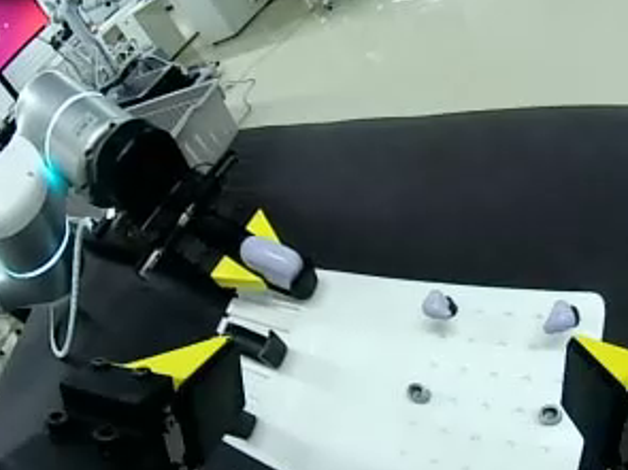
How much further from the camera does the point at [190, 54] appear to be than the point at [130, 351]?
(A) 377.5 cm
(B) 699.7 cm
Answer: (A)
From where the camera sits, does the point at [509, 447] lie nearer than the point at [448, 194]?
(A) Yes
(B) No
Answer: (A)
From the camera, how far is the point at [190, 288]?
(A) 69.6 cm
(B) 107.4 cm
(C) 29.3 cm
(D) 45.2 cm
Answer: (D)
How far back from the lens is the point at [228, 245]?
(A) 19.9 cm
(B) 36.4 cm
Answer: (B)
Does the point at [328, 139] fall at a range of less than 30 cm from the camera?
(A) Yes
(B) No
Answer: (B)
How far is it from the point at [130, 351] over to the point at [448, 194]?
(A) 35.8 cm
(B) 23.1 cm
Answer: (A)
